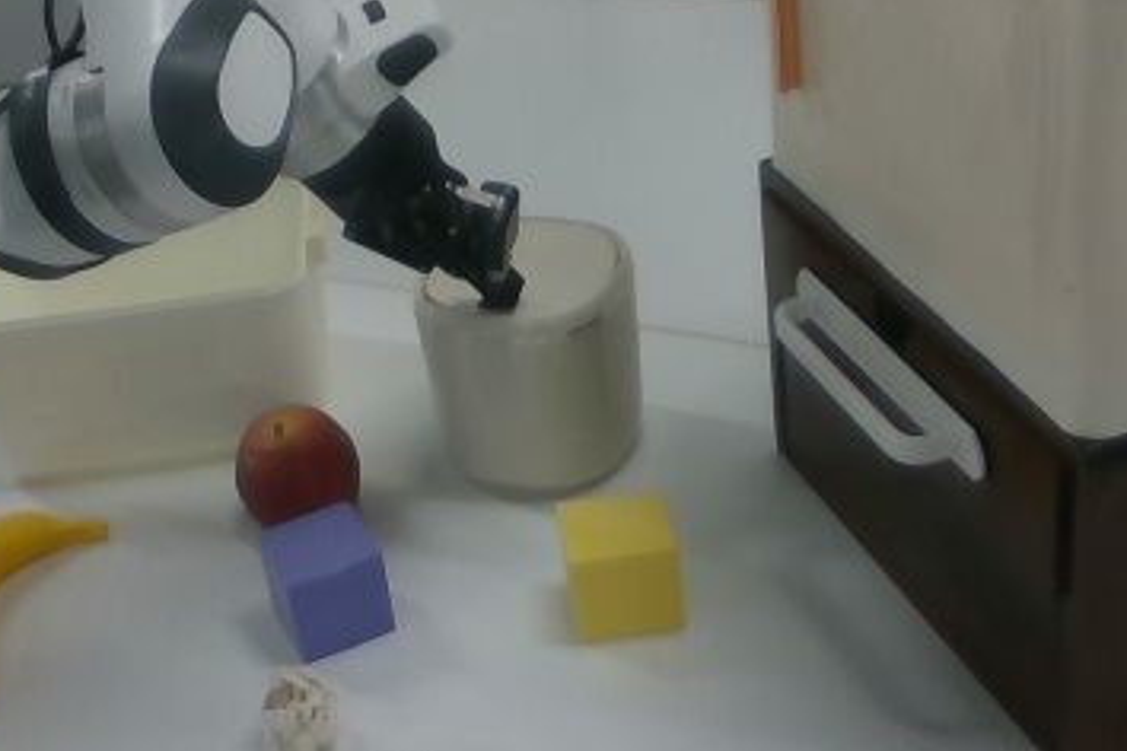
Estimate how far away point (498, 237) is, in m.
1.089
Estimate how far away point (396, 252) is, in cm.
115.3
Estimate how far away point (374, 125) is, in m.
1.044
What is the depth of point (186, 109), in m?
0.891
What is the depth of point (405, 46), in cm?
100.6
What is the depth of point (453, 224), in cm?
109.7
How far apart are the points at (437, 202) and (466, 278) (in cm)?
8.6
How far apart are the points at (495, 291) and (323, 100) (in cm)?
20.0
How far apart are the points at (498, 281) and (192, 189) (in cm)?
28.8
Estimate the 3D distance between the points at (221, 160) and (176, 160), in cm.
2.2
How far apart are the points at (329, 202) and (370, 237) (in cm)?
8.3
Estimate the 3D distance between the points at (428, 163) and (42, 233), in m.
0.224
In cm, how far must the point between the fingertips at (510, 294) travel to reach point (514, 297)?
1.4
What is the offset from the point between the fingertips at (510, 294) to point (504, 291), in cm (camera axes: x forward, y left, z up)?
-1.9, 0.4, 0.1
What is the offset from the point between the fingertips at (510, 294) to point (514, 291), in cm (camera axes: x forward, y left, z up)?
-2.1, -0.2, 0.1
